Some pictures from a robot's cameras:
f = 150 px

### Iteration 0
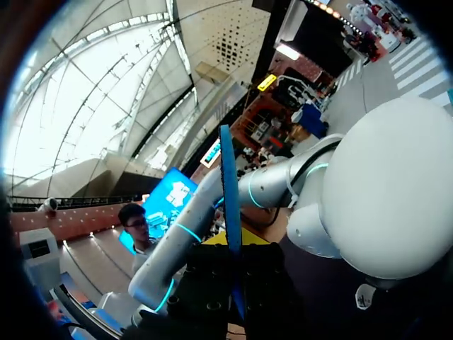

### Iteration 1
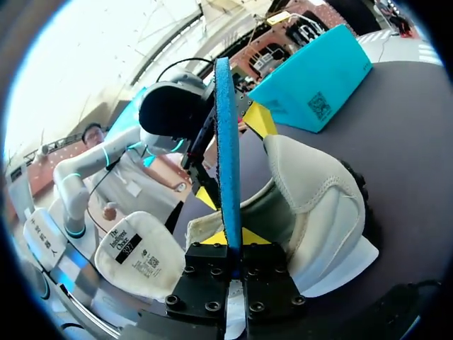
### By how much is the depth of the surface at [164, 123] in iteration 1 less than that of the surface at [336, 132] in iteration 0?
249 cm.

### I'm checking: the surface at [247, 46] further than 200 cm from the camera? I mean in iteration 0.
Yes.

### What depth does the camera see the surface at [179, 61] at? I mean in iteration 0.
384 cm.

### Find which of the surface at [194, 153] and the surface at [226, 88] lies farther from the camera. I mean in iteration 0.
The surface at [194, 153].

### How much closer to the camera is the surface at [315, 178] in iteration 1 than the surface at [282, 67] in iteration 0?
528 cm.

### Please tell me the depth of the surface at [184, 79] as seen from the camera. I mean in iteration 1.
20 cm.

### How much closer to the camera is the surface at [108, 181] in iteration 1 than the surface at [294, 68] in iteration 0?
433 cm.

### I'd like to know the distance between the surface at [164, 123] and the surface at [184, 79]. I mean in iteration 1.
11 cm.

